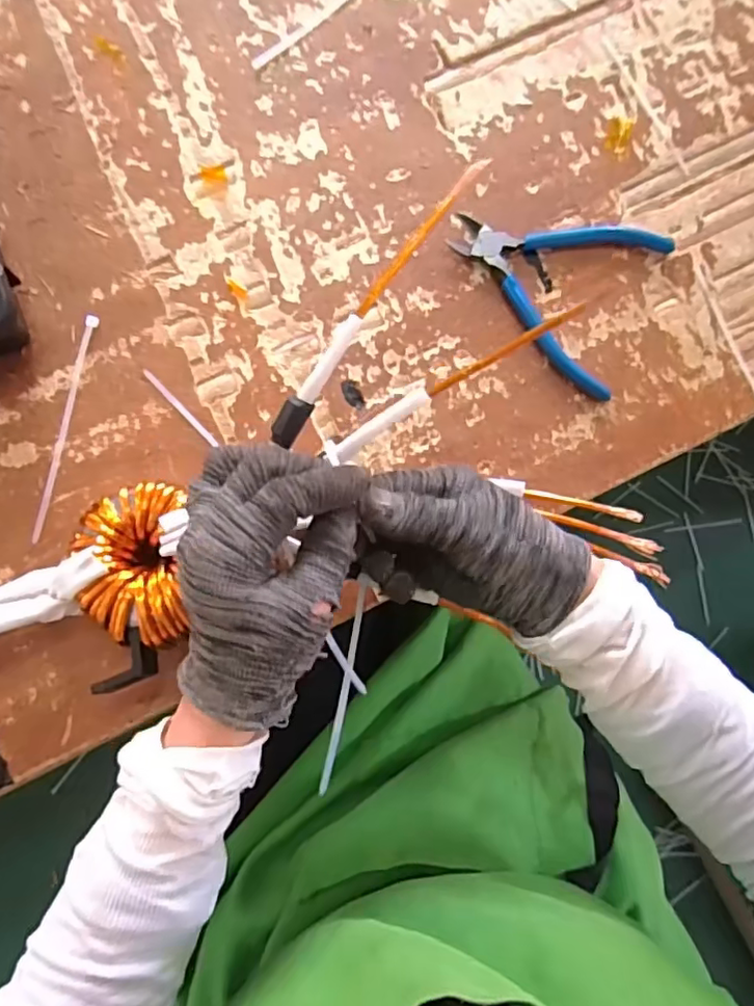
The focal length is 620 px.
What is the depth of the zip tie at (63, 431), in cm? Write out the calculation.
Edges: (94, 315), (34, 545)
Real span parallel to the image plane ≈ 15.1 cm
Span in pixels = √((94 - 34)² + (545 - 315)²) = 238 px
Distance = focal length × real span / span in pixels = 620 × 15.1 / 238 = 39.3 cm
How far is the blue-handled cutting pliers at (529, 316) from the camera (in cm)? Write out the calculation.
Edges: (457, 213), (607, 400)
Real span parallel to the image plane ≈ 16.0 cm
Span in pixels = √((607 - 457)² + (400 - 213)²) = 240 px
Distance = focal length × real span / span in pixels = 620 × 16.0 / 240 = 41.3 cm
